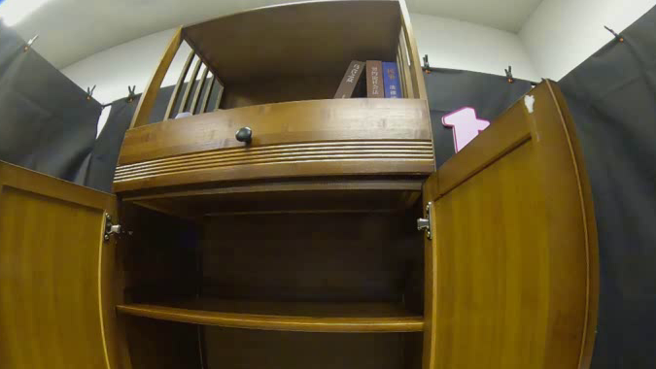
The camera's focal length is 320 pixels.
Of the surface at (352, 13) and the surface at (109, 290), the one with the larger depth is the surface at (352, 13).
The front-to-back separation from the surface at (510, 125) back to the surface at (361, 222) is 22.9 inches.
The surface at (397, 192) has a depth from the camera of 19.7 inches.
A string stretched from the surface at (106, 363) to the surface at (498, 100) would measure 60.3 inches.
Comparing how far the surface at (498, 100) and the surface at (106, 363) are from the camera, the nearer is the surface at (106, 363).
